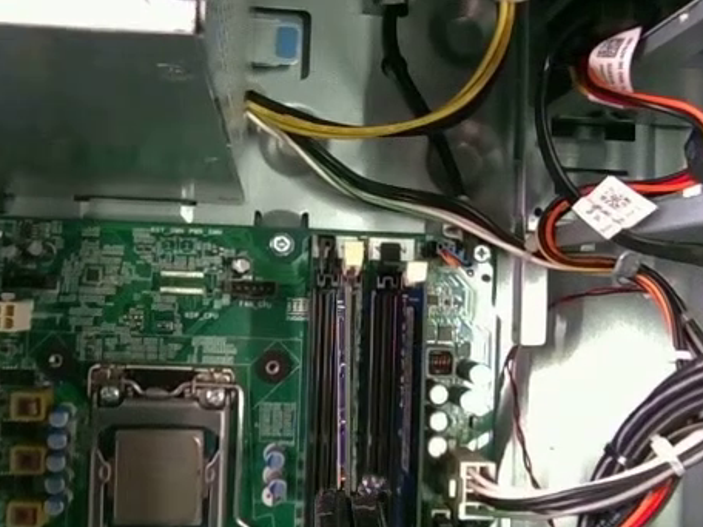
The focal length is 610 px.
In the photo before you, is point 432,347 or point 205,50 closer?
point 205,50

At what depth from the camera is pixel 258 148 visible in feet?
0.747

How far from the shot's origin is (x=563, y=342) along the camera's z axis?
24.4 cm

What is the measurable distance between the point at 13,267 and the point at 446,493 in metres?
0.168

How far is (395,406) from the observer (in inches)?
8.27

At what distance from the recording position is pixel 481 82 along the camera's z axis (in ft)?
0.577

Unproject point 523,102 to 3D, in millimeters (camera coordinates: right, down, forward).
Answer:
(65, -61, 237)

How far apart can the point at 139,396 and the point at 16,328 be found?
48mm

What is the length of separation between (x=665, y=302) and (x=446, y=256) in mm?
71

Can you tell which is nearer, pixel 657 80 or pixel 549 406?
pixel 657 80

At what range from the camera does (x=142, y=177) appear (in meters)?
0.174

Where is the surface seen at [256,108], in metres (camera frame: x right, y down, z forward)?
(-0.032, -0.052, 0.204)

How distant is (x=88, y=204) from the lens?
211 millimetres

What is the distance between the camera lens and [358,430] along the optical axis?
0.212 meters

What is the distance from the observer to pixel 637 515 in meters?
0.176

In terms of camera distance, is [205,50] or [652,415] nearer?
[205,50]

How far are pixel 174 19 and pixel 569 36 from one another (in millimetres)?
140

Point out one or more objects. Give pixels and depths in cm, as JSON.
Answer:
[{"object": "board", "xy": [128, 268], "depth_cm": 20.9}]
